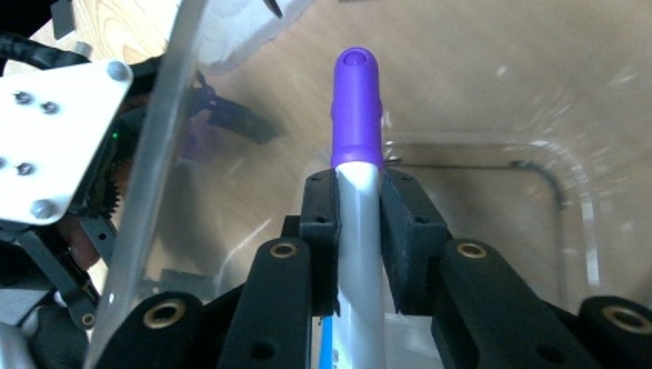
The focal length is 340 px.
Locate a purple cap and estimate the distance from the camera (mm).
(355,108), 116 mm
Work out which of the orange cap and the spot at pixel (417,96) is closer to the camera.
Not in frame.
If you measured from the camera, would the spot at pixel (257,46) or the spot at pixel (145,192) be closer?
spot at pixel (145,192)
